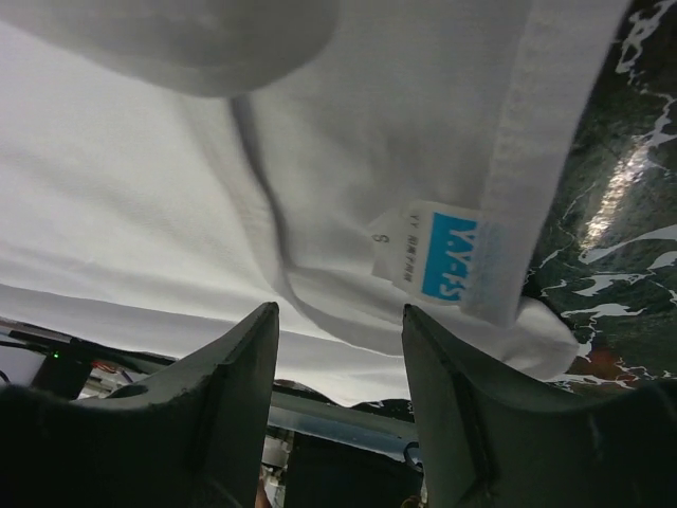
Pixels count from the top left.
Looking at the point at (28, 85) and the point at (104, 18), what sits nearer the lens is the point at (104, 18).
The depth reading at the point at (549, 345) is 16.1 centimeters.
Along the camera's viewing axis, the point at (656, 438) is 3.2 centimeters out.
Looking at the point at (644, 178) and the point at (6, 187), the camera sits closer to the point at (644, 178).
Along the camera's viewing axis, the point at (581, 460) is 4.2 centimeters out.
